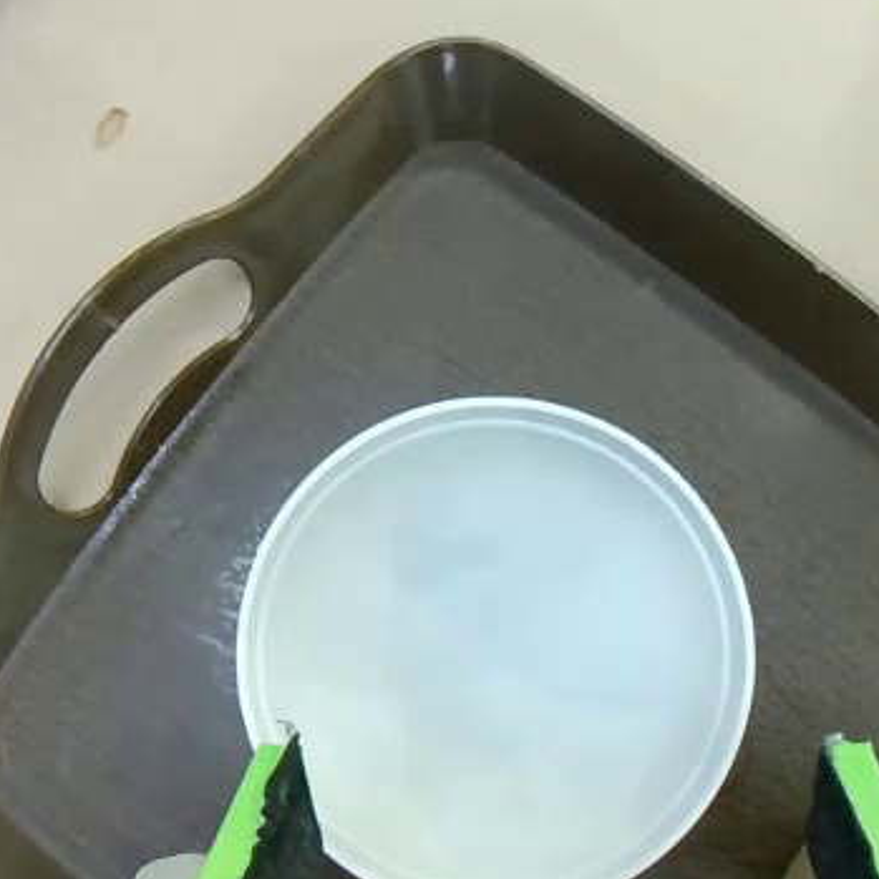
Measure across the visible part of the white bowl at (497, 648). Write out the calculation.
Actual size ≈ 11.4 cm
Opposite edges: (347, 441), (650, 865)
Size in pixels = √((650 − 347)² + (865 − 441)²) = 521 px
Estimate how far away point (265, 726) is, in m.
0.19
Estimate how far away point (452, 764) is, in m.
0.22
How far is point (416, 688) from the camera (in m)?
0.22
